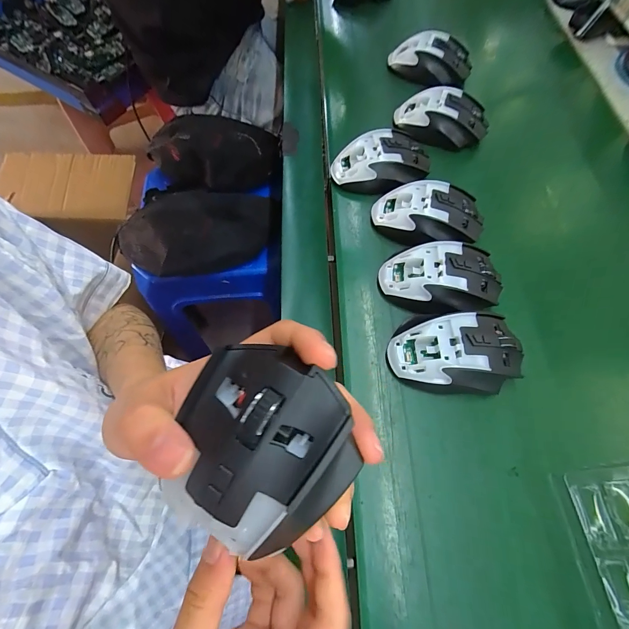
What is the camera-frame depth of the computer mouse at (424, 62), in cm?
47.8
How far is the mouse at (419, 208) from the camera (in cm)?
35.6
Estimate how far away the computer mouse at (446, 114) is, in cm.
42.4
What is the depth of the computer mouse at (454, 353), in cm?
29.4
